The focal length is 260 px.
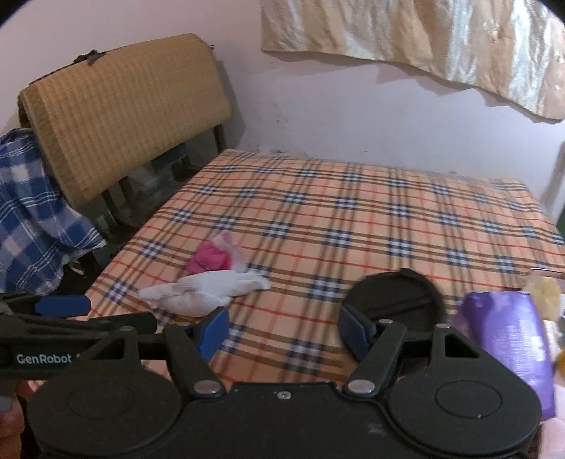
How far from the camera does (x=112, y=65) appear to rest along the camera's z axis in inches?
22.15

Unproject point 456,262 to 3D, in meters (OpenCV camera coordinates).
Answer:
(0.261, 0.022, 0.340)

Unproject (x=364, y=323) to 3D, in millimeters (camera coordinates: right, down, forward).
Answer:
(32, 31, 101)

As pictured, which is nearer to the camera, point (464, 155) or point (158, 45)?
point (158, 45)

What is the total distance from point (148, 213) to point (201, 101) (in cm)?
57.0

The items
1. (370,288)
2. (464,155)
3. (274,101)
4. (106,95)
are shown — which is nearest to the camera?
(370,288)

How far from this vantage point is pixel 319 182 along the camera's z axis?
52.8 centimetres

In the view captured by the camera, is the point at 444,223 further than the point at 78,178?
No

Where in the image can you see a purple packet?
(508, 335)

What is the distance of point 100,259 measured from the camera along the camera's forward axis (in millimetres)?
907

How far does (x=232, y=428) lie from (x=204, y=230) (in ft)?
1.423

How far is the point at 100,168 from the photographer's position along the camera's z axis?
0.650m

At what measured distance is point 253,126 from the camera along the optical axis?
118.2 centimetres

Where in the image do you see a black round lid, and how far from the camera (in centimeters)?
(392, 296), 17.3 centimeters

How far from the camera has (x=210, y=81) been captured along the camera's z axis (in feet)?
2.854

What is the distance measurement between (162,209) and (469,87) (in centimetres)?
108.0

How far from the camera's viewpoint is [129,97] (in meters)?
0.648

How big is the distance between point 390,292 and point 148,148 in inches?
34.56

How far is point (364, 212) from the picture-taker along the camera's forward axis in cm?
44.4
